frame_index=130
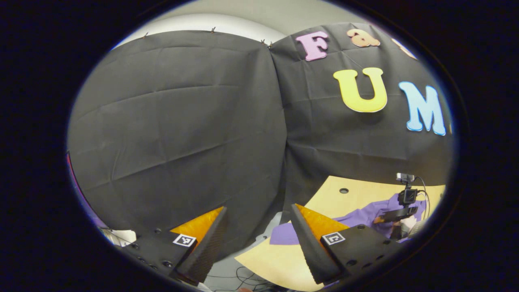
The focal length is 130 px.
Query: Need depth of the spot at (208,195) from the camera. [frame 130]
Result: 67.4 cm
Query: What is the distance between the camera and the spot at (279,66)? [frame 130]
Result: 109.1 cm
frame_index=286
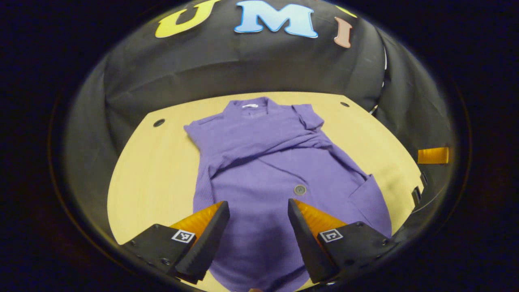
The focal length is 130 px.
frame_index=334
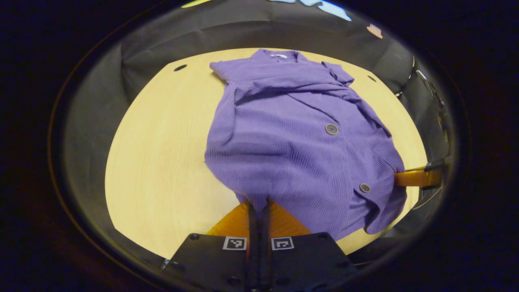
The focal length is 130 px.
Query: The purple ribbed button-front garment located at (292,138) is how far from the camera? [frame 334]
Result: 18.2 cm
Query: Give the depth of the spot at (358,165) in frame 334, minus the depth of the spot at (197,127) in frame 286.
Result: -15.1 cm
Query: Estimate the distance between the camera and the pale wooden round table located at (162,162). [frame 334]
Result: 17.8 cm
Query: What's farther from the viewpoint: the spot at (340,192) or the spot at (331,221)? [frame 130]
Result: The spot at (340,192)
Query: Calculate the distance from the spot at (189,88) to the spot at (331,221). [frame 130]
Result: 88.1 cm
